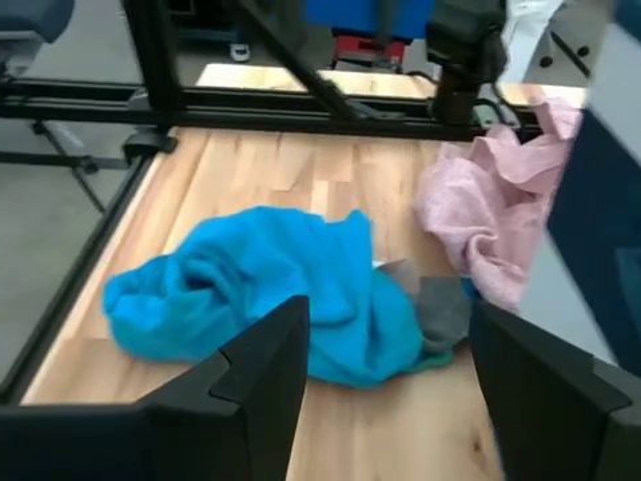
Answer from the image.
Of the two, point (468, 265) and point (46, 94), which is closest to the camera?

Point (468, 265).

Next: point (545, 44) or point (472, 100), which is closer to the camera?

Point (472, 100).

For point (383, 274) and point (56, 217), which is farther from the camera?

Point (56, 217).

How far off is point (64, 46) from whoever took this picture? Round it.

236 cm.

